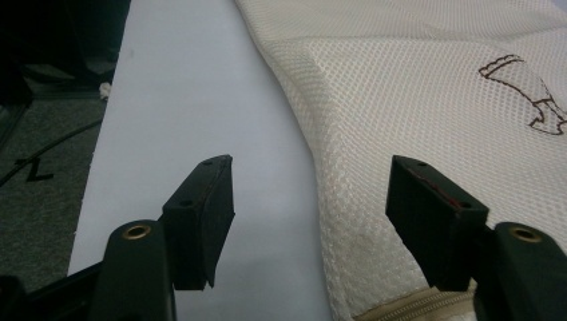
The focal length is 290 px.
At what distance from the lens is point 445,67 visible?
225 mm

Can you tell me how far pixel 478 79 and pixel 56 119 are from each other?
3.385ft

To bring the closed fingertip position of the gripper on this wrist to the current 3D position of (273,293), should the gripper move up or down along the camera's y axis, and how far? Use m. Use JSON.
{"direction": "down", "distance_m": 0.046}

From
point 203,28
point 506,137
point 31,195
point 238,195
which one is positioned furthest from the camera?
point 31,195

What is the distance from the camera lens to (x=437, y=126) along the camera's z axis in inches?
7.60

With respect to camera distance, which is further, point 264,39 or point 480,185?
point 264,39

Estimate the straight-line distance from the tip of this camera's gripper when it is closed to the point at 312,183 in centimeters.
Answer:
3.9

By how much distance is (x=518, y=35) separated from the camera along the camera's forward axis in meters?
0.30

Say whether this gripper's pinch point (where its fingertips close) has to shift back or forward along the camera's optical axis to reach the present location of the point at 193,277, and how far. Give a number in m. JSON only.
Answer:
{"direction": "back", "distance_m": 0.042}

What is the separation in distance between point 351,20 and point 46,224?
0.77 meters

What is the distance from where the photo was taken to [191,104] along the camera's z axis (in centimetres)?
18.3

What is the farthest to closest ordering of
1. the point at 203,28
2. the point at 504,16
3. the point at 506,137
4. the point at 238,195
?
the point at 504,16, the point at 203,28, the point at 506,137, the point at 238,195

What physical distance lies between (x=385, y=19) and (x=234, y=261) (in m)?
0.29

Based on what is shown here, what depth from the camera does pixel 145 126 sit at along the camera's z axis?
16.7 cm

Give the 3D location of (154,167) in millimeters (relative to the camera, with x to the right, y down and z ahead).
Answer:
(-67, 4, 149)

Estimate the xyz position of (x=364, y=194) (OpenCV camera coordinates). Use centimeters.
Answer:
(4.1, 1.7, 14.9)

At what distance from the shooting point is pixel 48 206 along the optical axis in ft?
2.27

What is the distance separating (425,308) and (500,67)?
207mm

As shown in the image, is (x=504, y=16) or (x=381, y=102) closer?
(x=381, y=102)

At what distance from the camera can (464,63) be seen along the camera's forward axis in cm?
22.4

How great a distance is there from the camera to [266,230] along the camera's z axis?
132 mm

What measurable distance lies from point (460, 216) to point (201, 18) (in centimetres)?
27.0

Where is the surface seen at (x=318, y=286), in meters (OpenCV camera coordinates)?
(0.015, 0.052, 0.120)

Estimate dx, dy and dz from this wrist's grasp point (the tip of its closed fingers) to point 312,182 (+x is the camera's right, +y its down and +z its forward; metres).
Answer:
(0.005, 0.004, 0.039)

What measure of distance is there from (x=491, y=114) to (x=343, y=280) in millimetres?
166

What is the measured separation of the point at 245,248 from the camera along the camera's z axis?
12.6 cm

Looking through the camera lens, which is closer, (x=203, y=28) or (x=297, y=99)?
(x=297, y=99)
